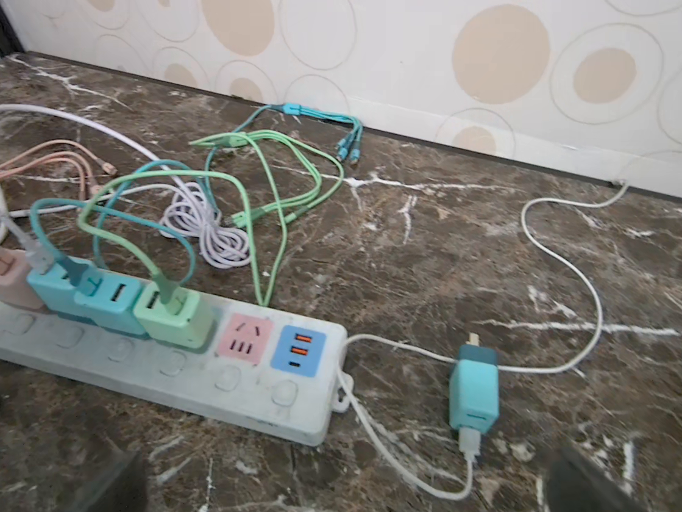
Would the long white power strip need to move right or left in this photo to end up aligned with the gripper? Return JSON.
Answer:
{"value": "right"}
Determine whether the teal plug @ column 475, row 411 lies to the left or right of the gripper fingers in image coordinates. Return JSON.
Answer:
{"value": "right"}
